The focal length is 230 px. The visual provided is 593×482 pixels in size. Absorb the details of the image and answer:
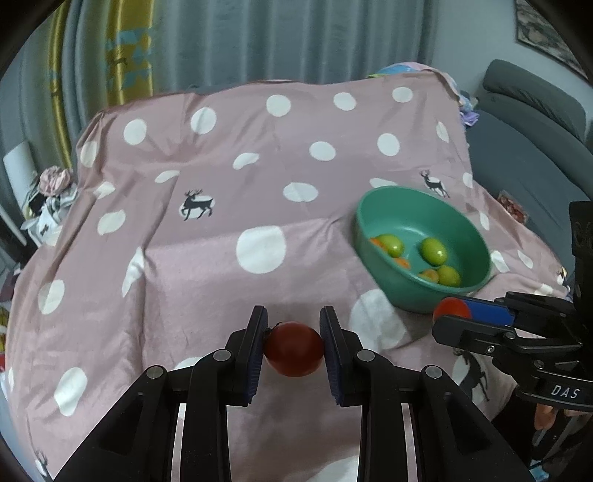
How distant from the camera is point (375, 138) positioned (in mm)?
560

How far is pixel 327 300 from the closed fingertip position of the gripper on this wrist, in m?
0.129

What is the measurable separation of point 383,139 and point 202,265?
57.5 cm

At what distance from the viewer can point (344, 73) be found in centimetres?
83.5

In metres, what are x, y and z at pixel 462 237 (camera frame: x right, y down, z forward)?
(0.268, -0.025, 0.293)

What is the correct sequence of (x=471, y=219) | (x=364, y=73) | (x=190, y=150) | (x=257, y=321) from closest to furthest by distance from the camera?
(x=257, y=321)
(x=471, y=219)
(x=190, y=150)
(x=364, y=73)

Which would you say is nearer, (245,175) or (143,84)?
(245,175)

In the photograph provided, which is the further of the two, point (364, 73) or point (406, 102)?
point (364, 73)

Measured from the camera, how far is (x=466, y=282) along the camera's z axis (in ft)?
0.843

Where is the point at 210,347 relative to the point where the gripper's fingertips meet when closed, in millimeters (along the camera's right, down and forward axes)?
(-88, 64, 83)

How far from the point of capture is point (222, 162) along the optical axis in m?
0.512

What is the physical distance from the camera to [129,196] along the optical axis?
1.297 ft

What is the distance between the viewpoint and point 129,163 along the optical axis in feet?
1.458

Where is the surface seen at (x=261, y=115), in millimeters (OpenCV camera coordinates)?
(-88, -357, 512)

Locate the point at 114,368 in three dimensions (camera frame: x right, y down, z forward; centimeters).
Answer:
(-17.6, 11.2, 14.9)

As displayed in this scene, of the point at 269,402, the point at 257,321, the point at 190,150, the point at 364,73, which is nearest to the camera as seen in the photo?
the point at 257,321

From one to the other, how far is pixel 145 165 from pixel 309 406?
2.015ft

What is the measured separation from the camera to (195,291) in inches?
10.28

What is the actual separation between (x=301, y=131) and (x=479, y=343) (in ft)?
1.959

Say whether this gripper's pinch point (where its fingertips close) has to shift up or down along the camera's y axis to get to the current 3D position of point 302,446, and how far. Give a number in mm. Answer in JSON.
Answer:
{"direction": "down", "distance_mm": 133}

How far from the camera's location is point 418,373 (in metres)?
0.068

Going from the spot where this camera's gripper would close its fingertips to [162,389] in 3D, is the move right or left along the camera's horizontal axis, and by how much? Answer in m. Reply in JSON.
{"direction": "left", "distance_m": 0.043}

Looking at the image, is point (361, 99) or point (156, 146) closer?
point (156, 146)

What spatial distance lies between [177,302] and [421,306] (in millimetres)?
286

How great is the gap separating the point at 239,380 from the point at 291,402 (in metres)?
0.145

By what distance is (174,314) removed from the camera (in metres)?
0.234

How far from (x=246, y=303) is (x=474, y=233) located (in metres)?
0.340
